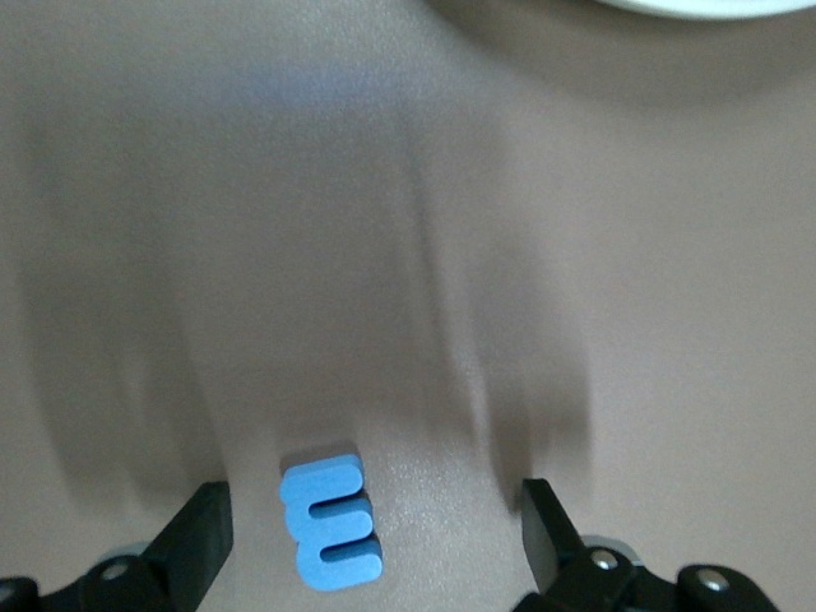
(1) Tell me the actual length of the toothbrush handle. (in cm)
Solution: not visible
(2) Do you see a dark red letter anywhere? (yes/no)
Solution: no
